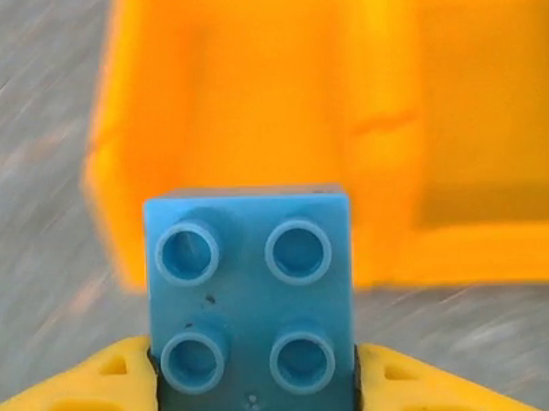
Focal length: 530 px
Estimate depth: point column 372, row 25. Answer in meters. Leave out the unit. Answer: 0.223
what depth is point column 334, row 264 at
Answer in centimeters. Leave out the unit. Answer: 7.9
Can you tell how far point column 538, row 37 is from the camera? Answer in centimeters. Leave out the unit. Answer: 29.2
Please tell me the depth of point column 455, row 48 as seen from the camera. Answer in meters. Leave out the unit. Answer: 0.297
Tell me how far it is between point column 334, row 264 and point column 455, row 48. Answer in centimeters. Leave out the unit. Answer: 25.7
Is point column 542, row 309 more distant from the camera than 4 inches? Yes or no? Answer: Yes.
